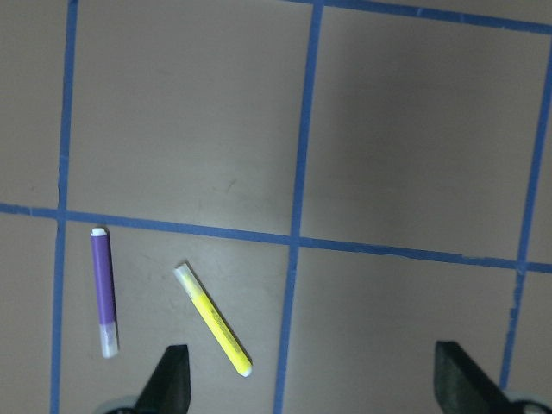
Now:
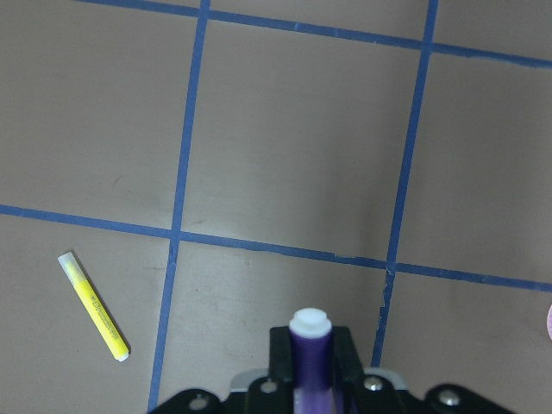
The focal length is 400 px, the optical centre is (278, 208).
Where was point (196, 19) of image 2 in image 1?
[311, 6]
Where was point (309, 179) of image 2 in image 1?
[435, 177]
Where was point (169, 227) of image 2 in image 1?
[287, 233]
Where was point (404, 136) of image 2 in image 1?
[536, 128]
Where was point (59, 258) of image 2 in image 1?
[175, 270]
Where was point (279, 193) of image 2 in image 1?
[404, 193]
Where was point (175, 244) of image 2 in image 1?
[294, 251]
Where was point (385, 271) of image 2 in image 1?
[515, 271]
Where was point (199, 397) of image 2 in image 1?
on the gripper
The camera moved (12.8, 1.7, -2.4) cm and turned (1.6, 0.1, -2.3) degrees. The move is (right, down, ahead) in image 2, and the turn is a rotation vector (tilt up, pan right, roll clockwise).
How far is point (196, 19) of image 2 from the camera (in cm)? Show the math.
Match in image 1: (311, 6)
Lens distortion: small
Corrected for the turn = (311, 6) rotated by (-1.6, -0.1, 2.3) degrees = (318, 21)
Disparity in x = 318 − 196 = 122 px
Pixels from centre = 318 − 278 = 40 px
Depth = (focal length × move right − pixels from centre × move ahead) / disparity = (400 × 12.8 − 40 × (-2.4)) / 122 = (5120 − (-96)) / 122 = 5216 / 122 = 42.8 cm
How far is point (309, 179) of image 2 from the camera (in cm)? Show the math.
Match in image 1: (435, 177)
Lens distortion: small
Corrected for the turn = (435, 177) rotated by (-1.6, -0.1, 2.3) degrees = (435, 195)
Disparity in x = 435 − 309 = 126 px
Pixels from centre = 435 − 278 = 157 px
Depth = (focal length × move right − pixels from centre × move ahead) / disparity = (400 × 12.8 − 157 × (-2.4)) / 126 = (5120 − (-376.8)) / 126 = 5496.8 / 126 = 43.6 cm
